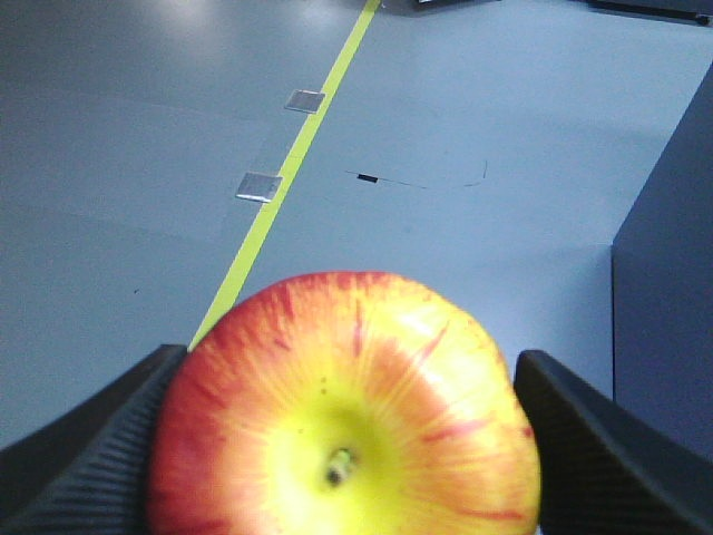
### Let me know the depth of point x=109, y=58. (Unit: meters) Answer in a sentence.
Along the camera's viewing axis, point x=109, y=58 is 2.18 m out.

### Please compute the straight-line distance between the apple at x=347, y=447 and point x=109, y=58. (Unit: meters) Answer in a sentence.
From the apple at x=347, y=447 to point x=109, y=58 it is 2.42 m.

### Give me the depth of the apple at x=347, y=447. (Unit: meters) Answer in a sentence.
Relative to the camera, the apple at x=347, y=447 sits at a depth of 0.10 m.

### Which sits in front relative to the camera, point x=302, y=410 or point x=626, y=69? Answer in a sentence.
Of point x=302, y=410 and point x=626, y=69, the lower depth value goes to point x=302, y=410.

